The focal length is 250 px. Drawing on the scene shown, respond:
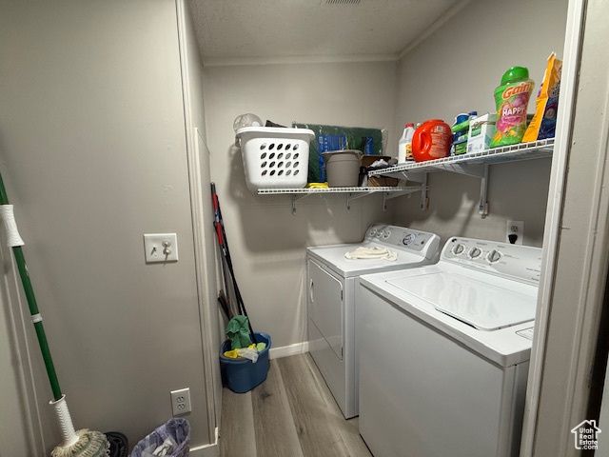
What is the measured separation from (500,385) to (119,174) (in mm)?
1503

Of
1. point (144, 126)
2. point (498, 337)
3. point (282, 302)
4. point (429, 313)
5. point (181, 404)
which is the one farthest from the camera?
point (282, 302)

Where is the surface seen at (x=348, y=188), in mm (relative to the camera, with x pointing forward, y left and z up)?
(1791, -322, 287)

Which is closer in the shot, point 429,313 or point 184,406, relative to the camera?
point 429,313

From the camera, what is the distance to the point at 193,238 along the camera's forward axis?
1157 millimetres

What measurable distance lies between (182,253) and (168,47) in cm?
88

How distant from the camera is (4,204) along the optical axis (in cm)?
89

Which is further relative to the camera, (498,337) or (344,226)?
(344,226)

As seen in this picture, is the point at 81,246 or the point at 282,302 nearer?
the point at 81,246

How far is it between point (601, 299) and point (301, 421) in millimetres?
1624

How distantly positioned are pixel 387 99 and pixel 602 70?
1917 millimetres

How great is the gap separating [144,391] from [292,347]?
1.25 meters

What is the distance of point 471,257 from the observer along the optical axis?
53.0 inches

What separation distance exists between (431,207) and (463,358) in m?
1.37

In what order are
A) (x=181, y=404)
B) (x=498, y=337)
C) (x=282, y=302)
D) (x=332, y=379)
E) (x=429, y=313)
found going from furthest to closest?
(x=282, y=302), (x=332, y=379), (x=181, y=404), (x=429, y=313), (x=498, y=337)

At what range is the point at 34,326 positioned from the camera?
942 millimetres

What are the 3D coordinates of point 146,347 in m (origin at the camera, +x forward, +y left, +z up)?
(1.17, 0.75, -0.56)

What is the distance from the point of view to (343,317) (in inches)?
56.8

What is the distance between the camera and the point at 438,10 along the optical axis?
1586 millimetres

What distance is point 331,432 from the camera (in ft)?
4.81

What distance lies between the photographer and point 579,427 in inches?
20.6

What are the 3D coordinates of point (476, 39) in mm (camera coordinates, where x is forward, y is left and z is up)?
(1459, -1017, 1118)

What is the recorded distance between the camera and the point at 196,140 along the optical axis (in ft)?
3.80
